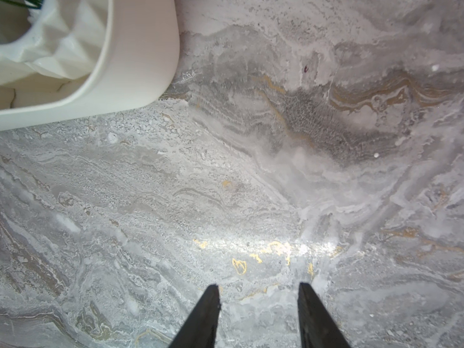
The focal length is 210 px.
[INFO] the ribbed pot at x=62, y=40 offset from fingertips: left 10.3 centimeters, up 9.8 centimeters and forward 6.5 centimeters
